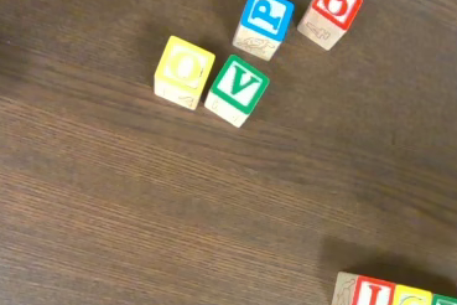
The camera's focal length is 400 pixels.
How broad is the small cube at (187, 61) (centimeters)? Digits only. 2.9
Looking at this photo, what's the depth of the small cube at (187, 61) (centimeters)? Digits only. 25.0
